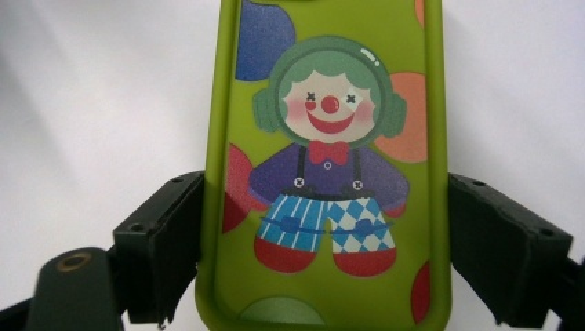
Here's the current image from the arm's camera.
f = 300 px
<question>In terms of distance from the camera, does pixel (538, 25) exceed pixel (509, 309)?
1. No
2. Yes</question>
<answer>2</answer>
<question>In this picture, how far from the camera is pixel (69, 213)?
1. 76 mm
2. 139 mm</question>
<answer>2</answer>
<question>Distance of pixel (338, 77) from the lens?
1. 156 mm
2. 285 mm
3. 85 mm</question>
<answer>3</answer>
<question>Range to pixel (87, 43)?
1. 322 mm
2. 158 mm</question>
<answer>2</answer>
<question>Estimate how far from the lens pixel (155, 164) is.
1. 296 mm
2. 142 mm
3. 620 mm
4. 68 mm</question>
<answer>2</answer>
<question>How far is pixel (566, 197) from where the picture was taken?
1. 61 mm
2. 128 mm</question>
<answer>2</answer>
